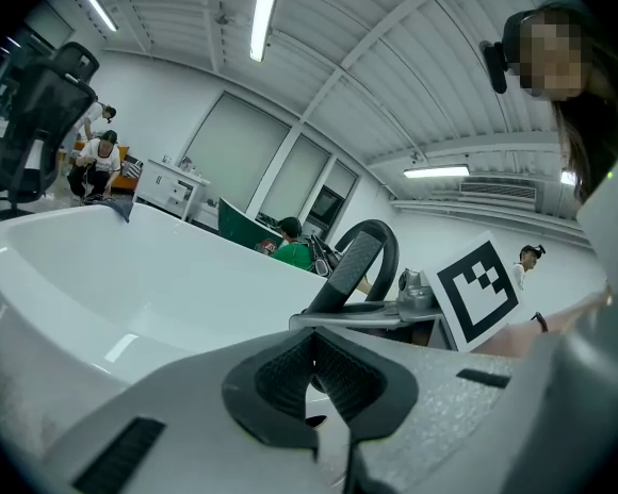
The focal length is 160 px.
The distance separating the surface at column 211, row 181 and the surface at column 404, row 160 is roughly 3516 mm.
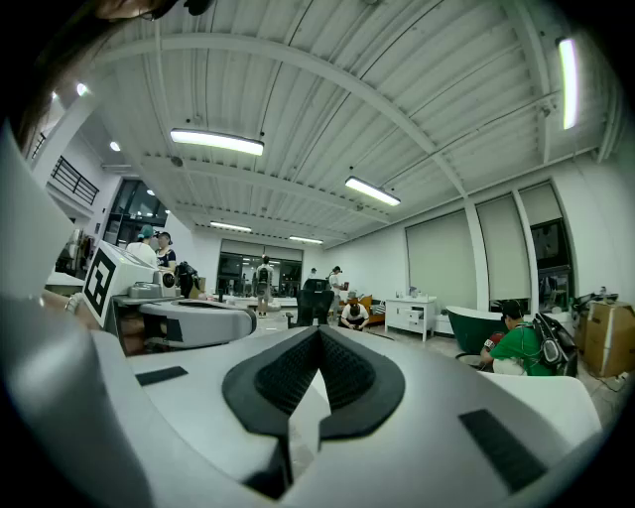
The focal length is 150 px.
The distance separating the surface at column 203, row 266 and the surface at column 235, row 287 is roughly 1391 mm.
